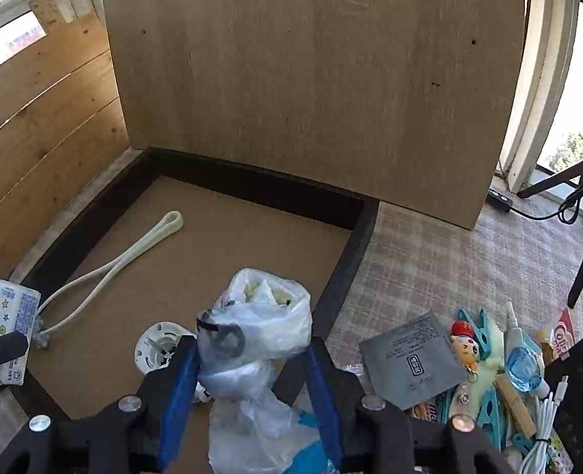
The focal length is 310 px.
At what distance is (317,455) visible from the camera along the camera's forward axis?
200mm

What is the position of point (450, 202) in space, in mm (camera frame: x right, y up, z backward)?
(185, 42, -329)

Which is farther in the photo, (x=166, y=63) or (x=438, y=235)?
(x=166, y=63)

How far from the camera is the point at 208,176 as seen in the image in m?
0.386

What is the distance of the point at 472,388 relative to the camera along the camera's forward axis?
199 mm

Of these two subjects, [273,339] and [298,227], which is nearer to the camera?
[273,339]

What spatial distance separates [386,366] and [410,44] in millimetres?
294

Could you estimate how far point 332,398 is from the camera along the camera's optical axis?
0.078 m

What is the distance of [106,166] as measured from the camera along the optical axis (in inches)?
18.72

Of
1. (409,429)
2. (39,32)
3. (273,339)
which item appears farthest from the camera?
(39,32)

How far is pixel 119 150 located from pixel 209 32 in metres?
0.288

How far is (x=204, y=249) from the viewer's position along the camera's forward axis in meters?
0.338

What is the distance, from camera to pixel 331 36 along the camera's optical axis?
0.908ft

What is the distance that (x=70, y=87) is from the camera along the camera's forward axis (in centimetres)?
38.2

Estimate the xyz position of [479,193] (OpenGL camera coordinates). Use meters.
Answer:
(0.213, 0.052, -0.306)

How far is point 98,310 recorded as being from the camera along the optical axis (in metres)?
0.291

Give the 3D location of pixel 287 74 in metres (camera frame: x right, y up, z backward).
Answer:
(0.000, 0.183, -0.322)

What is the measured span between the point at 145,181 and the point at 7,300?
0.936 feet

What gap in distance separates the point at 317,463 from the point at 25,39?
682mm

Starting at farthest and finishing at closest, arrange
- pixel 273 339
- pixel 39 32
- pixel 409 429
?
1. pixel 39 32
2. pixel 273 339
3. pixel 409 429

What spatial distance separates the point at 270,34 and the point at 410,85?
0.159 metres

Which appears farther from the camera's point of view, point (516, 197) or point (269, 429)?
point (516, 197)

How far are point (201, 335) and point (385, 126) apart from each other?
0.965ft
